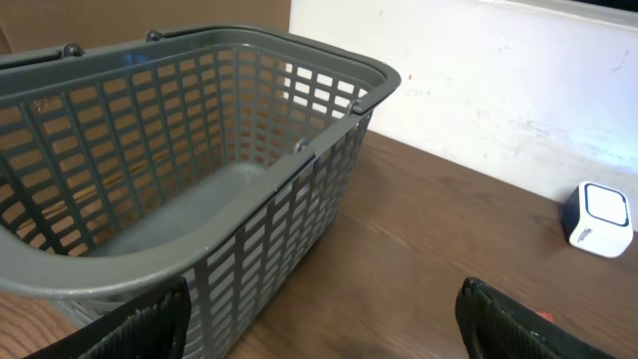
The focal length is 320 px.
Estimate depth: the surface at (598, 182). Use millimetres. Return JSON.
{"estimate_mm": 680}
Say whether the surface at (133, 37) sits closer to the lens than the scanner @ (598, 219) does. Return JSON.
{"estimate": true}
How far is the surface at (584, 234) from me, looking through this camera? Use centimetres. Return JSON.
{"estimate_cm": 59.4}
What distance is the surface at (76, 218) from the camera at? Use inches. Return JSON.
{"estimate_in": 15.0}
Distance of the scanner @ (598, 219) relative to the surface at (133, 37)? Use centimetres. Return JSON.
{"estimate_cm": 85.7}
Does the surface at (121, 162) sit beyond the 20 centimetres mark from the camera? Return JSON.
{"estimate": true}
